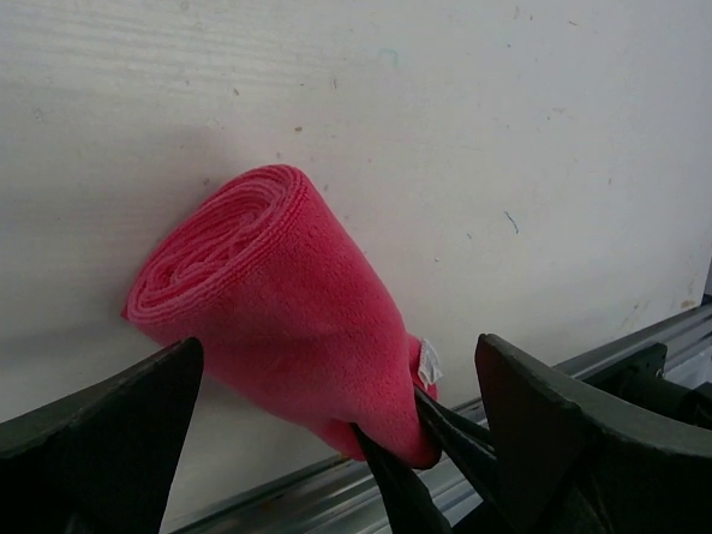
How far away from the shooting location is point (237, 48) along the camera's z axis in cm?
19.3

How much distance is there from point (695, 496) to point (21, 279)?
198mm

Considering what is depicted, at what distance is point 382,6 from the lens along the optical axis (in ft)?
0.748

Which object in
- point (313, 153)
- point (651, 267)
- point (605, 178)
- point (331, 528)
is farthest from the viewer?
point (651, 267)

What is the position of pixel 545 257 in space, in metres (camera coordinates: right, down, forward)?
(0.149, -0.008, 0.364)

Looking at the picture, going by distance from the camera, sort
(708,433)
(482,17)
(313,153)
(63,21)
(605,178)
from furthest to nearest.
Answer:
1. (605,178)
2. (482,17)
3. (313,153)
4. (63,21)
5. (708,433)

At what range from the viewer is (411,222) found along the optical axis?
27.3 cm

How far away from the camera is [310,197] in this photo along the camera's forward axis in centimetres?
15.4

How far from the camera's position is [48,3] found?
15.5cm

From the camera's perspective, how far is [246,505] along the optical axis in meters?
0.250

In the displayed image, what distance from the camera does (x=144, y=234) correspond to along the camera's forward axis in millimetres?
190

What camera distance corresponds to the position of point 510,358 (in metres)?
0.117

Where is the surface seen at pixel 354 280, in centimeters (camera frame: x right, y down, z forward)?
(0.0, 0.5, 16.5)

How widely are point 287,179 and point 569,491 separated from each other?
4.74 inches

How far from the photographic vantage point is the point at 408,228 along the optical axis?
0.273 meters

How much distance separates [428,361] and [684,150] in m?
0.416

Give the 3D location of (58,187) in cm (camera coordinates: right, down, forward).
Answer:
(-10.7, -2.9, 16.9)

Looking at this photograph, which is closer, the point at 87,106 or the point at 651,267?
the point at 87,106

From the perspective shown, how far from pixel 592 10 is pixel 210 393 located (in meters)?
0.357

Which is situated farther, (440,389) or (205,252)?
(440,389)

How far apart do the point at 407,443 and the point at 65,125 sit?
0.181 metres

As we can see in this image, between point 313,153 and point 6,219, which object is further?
point 313,153
